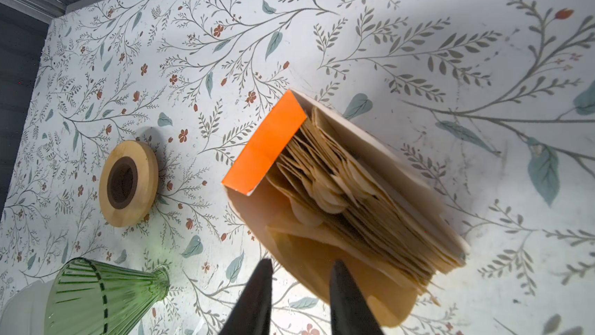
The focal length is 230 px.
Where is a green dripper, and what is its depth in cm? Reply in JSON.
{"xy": [108, 311], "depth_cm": 18.8}
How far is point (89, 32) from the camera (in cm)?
44.8
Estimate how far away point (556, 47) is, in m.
0.16
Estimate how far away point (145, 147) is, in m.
0.29
